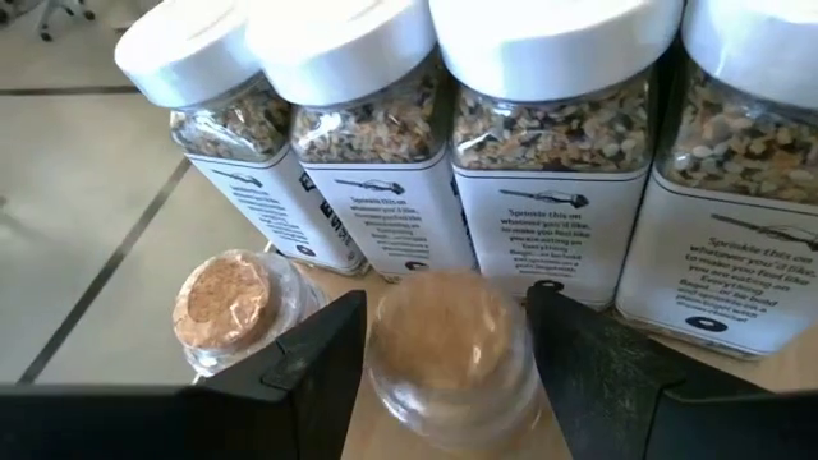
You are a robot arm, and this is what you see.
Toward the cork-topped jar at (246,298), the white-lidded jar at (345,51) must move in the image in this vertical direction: down.
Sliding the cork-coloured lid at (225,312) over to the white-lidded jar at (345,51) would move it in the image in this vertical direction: up.
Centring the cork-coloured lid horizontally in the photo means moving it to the right.
